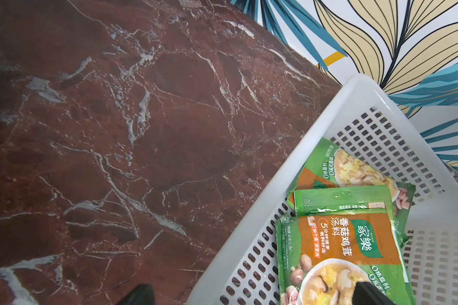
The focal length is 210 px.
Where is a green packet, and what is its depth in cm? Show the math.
Position in the image: (336, 250)
Edges: (279, 279), (404, 267)
Apparent size = √((404 − 279)² + (279 − 267)²) = 126 px
Physical size ≈ 15.2 cm
Distance from the camera = focal length × physical size / apparent size = 210 × 15.2 / 126 = 25.3 cm
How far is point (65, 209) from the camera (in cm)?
18.0
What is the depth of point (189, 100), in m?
0.27
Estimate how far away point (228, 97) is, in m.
0.30
